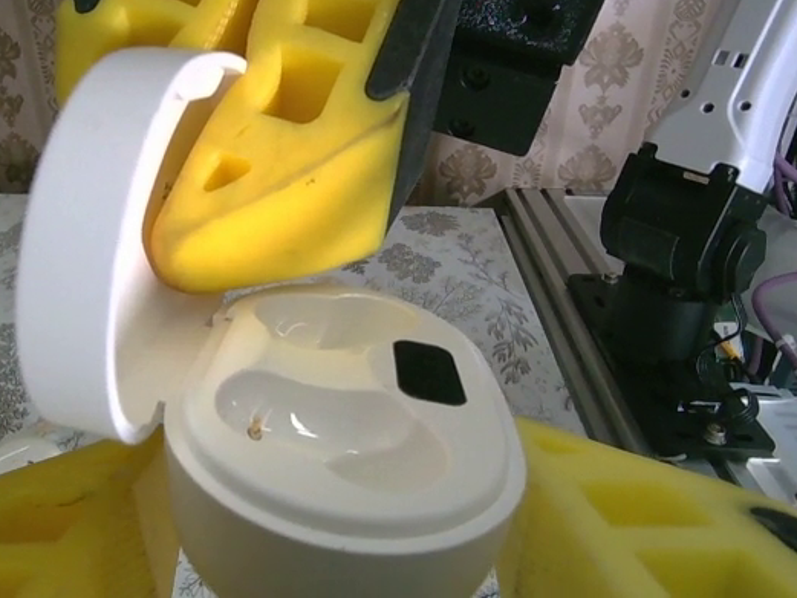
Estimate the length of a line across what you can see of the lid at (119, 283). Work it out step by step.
Actual size ~ 4.6 cm
Edges: (104, 435), (143, 47)
Size in the image = sqrt((143 - 104)**2 + (435 - 47)**2) = 390 px
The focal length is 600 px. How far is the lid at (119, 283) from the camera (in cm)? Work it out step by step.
Distance = focal length * actual size / size in the image = 600 * 4.6 / 390 = 7.1 cm
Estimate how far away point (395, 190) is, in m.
0.09
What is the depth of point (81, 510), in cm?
6.5
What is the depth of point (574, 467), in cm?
7.1
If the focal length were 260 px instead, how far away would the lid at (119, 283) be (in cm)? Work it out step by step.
Distance = focal length * actual size / size in the image = 260 * 4.6 / 390 = 3.1 cm
